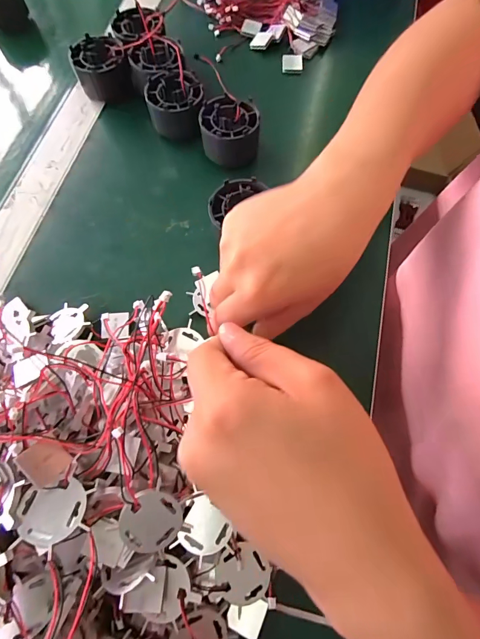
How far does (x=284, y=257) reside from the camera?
196mm

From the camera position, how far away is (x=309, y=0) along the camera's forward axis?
1.344 ft

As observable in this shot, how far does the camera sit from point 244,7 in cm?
40.5

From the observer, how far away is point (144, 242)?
30.7 centimetres

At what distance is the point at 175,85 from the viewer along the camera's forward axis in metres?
0.329

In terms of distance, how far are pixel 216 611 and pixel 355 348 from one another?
22.2 centimetres

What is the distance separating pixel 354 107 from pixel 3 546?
329 mm

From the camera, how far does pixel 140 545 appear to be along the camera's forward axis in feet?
0.616

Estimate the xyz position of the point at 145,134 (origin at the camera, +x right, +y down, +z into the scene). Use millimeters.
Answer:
(-94, -184, 358)

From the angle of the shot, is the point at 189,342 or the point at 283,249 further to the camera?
the point at 189,342

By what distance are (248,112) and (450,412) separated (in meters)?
0.283

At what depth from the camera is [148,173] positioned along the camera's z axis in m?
0.338

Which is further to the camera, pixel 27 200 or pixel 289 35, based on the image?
pixel 289 35

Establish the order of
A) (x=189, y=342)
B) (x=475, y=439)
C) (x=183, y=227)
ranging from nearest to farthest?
(x=475, y=439) < (x=189, y=342) < (x=183, y=227)

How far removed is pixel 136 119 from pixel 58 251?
16.6cm

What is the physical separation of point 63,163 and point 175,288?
176 mm

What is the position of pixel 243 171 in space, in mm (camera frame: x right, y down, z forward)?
(4, -138, 336)

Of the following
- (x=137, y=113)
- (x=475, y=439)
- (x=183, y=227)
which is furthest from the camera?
(x=137, y=113)

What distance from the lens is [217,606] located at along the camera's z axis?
0.205m

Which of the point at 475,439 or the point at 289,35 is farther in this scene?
the point at 289,35

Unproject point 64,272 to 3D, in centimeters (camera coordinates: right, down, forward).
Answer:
(-14.5, -3.9, 29.6)

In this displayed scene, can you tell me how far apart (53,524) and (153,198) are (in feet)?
0.856

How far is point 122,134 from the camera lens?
1.166 feet
